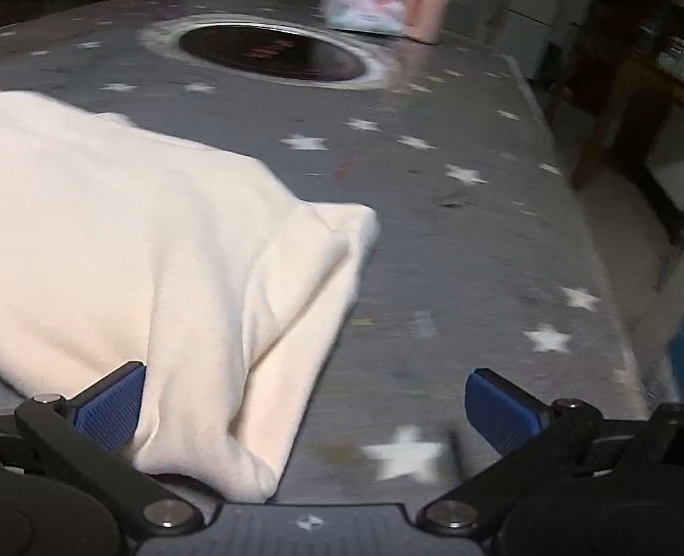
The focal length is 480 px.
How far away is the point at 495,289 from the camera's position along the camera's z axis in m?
0.254

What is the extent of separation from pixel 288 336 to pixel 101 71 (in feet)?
1.122

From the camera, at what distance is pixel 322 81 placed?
467 millimetres

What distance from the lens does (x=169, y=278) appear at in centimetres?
16.6

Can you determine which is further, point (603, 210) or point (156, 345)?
point (603, 210)

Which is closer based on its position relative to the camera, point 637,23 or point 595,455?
point 595,455

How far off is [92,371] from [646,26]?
4360 millimetres

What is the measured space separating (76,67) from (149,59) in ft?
0.248

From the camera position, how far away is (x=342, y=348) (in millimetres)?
196

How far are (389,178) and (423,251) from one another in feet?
0.263

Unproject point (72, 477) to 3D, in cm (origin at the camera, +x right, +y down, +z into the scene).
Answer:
(-4.0, 3.1, 6.1)

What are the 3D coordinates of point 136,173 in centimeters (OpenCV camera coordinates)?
(-9.6, -4.8, 20.8)

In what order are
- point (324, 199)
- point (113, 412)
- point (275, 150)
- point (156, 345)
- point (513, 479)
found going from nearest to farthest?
point (513, 479) → point (113, 412) → point (156, 345) → point (324, 199) → point (275, 150)

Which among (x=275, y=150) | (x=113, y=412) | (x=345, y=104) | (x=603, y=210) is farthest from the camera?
(x=603, y=210)

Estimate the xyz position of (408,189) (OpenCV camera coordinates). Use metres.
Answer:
(0.045, -0.059, 0.316)

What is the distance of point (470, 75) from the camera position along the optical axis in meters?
0.648

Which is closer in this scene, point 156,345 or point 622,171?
point 156,345

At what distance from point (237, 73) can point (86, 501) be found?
457mm

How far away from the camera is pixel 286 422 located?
0.157m

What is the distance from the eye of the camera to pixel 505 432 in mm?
112

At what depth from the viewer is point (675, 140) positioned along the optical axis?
227.8 centimetres

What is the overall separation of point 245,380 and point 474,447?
9.0 centimetres

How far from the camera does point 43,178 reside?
0.617 ft
